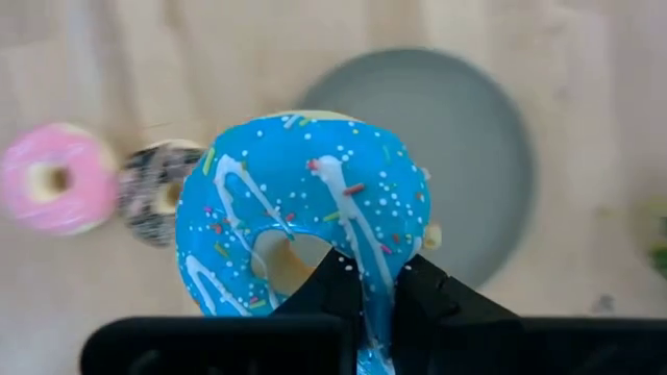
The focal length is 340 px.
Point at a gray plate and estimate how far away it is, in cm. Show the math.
Position in the image: (411, 90)
Edge pixels: (363, 56), (518, 238)
Size in the image = √((518 − 363)² + (238 − 56)²) = 239 px
Actual size ≈ 19.4 cm
Depth = focal length × actual size / size in the image = 340 × 19.4 / 239 = 27.6 cm
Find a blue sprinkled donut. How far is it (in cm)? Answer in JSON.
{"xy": [306, 172], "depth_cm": 8.1}
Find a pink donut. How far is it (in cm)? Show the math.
Position in the image: (58, 165)
Edge pixels: (59, 123), (59, 234)
Size in the image = 234 − 123 = 111 px
Actual size ≈ 8.2 cm
Depth = focal length × actual size / size in the image = 340 × 8.2 / 111 = 25.1 cm
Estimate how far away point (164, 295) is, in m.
0.278
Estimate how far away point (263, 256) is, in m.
0.094
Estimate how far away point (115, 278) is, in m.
0.276
